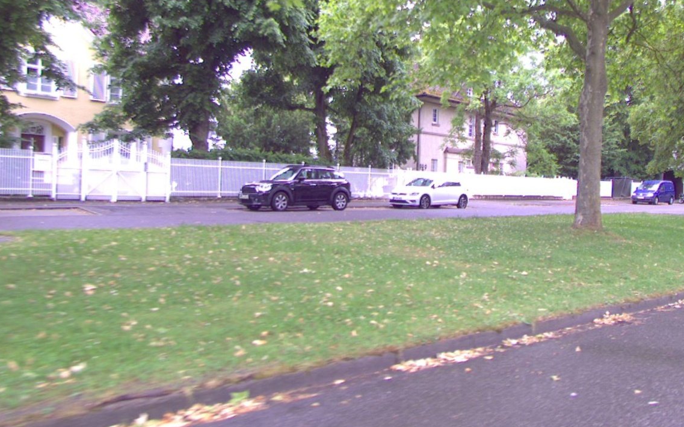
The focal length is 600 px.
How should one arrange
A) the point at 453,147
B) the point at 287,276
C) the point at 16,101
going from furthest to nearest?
the point at 453,147
the point at 16,101
the point at 287,276

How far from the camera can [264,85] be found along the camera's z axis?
3070 cm

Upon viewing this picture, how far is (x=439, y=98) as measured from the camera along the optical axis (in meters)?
42.8

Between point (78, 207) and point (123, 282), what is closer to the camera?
point (123, 282)

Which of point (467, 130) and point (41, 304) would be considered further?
point (467, 130)

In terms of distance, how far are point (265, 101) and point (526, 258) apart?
832 inches

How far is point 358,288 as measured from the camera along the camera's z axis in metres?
7.45

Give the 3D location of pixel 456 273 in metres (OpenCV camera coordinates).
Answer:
(1.75, 0.88, 9.05)

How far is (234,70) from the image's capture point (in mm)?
30876

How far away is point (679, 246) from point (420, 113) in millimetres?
31136

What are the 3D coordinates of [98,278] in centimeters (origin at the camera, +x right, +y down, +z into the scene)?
(-273, 71, 698)

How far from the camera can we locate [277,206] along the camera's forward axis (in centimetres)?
2024

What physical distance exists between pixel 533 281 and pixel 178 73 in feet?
66.8

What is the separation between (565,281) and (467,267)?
59.9 inches

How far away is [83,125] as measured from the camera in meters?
24.5

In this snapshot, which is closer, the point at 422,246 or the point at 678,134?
the point at 422,246

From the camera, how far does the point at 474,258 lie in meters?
10.2

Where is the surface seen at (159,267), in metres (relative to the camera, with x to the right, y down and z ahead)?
(-2.26, 0.64, 7.61)

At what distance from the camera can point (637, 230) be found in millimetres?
15527

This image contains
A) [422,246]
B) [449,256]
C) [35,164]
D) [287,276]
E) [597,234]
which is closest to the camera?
[287,276]

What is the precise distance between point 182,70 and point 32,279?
19791 mm

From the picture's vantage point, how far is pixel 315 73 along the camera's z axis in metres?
27.7

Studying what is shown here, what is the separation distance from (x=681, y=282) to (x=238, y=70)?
25549 millimetres
